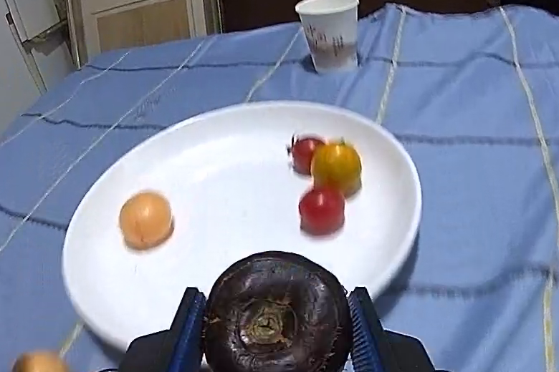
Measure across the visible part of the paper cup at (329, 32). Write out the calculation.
Actual size ≈ 5.9 cm
Opposite edges: (304, 35), (356, 29)
Size in the image = √((356 - 304)² + (35 - 29)²) = 52 px
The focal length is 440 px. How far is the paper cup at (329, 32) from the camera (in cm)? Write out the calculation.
Distance from the camera = focal length · actual size / size in the image = 440 · 5.9 / 52 = 49.9 cm
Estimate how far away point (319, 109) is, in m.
0.38
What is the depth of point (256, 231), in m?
0.32
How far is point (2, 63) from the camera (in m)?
1.30
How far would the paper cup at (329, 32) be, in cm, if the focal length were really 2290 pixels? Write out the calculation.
Distance from the camera = focal length · actual size / size in the image = 2290 · 5.9 / 52 = 259.8 cm
